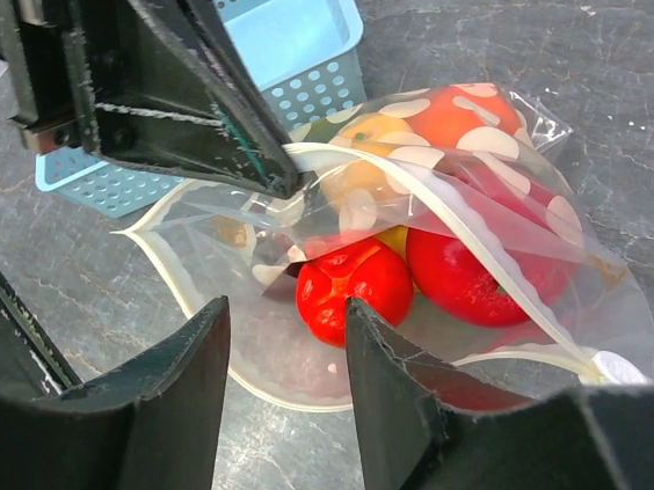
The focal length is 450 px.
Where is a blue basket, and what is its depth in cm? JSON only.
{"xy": [293, 23], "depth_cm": 45.5}
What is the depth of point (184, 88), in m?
0.162
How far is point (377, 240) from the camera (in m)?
0.244
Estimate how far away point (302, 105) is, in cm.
36.1
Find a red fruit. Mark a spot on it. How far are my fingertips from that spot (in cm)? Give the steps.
Where the fingertips would meet: at (286, 303), depth ≈ 14.9 cm
Red fruit: at (365, 270), depth ≈ 23.3 cm
Ahead = object depth - fingertip depth = 23.3 - 14.9 = 8.4 cm
Right of the fingertips ≈ 4.0 cm
Down from the fingertips ≈ -0.7 cm
Distance = √(ahead² + right² + down²) = √(8.4² + 4.0² + (-0.7)²) = 9.3 cm
